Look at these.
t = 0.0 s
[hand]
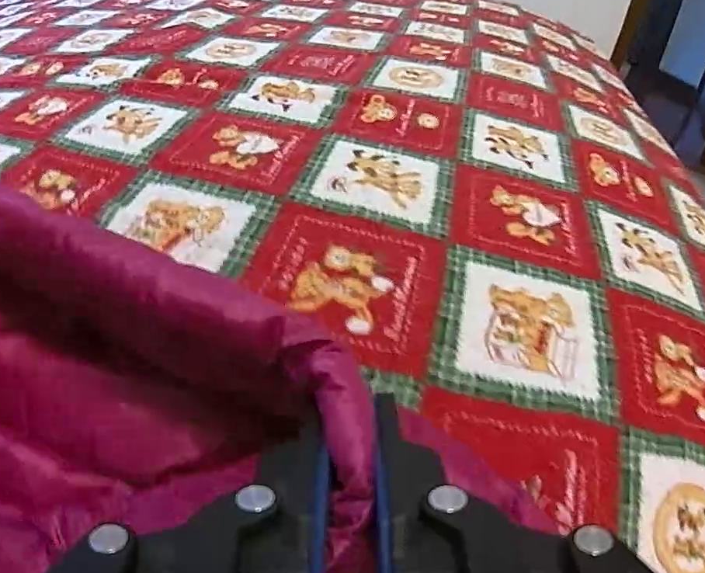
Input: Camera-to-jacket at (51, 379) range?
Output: It's roughly 14.3 cm from the lens.
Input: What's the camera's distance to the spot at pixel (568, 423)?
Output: I'd say 19.0 cm.
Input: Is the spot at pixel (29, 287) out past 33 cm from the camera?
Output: no
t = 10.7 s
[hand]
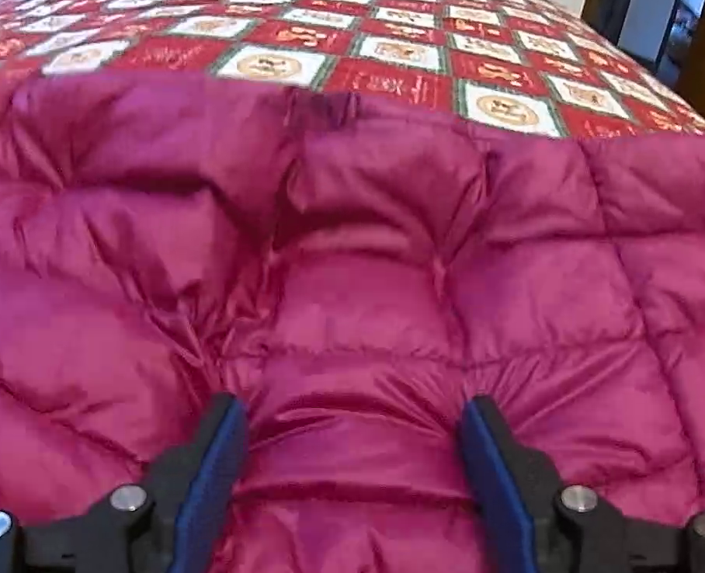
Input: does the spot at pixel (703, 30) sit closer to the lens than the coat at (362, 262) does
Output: no
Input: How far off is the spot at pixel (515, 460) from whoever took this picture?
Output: Depth: 8.7 cm.
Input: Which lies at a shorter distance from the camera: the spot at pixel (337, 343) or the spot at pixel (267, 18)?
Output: The closer one is the spot at pixel (337, 343).
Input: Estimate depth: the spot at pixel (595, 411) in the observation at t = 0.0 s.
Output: Maybe 19.5 cm.
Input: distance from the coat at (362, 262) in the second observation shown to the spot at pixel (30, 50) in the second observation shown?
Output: About 48.6 cm, straight-line.
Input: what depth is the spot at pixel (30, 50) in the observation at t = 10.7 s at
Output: Its depth is about 37.7 cm.
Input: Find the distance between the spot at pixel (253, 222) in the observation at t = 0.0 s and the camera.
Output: 25.6 cm or so.
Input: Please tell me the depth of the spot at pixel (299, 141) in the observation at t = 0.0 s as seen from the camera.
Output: Looks like 32.3 cm.
